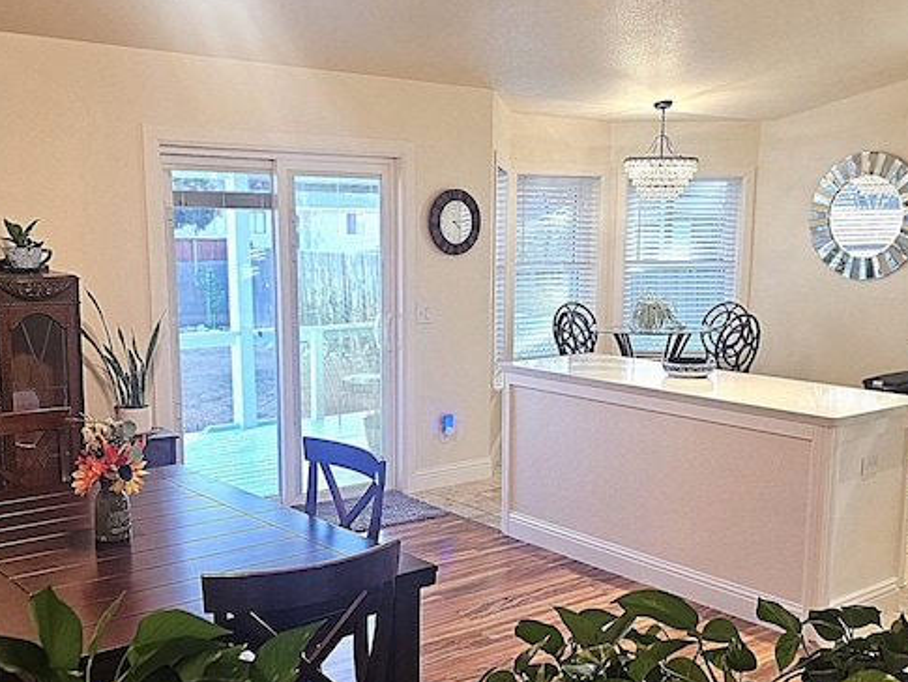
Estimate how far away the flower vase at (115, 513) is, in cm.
261.9
